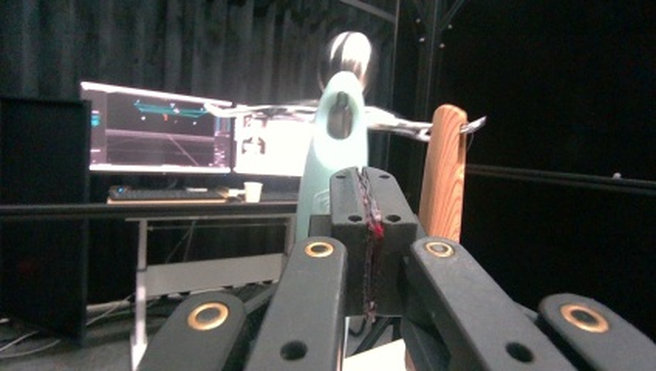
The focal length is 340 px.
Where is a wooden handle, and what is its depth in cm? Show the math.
Position in the image: (443, 186)
Opposite edges: (424, 170), (462, 173)
Span in pixels = sqrt((462 - 424)^2 + (173 - 170)^2) = 38 px
Physical span: about 1.7 cm
Distance = focal length * physical span / span in pixels = 340 * 1.7 / 38 = 15.2 cm
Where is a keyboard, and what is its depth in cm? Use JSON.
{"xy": [121, 194], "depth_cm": 132.0}
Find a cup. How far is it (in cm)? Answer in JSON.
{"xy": [251, 186], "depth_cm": 138.0}
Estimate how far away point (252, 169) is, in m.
1.710
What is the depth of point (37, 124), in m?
1.364
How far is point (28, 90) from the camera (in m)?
1.541
